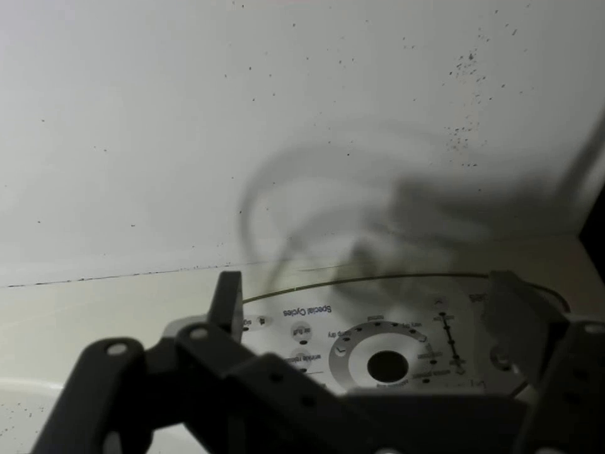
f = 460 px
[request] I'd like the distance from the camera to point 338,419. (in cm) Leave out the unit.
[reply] 7.8
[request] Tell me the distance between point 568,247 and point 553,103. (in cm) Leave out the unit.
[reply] 15.5
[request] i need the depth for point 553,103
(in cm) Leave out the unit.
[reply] 38.4
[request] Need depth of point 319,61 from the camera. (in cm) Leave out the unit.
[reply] 32.2
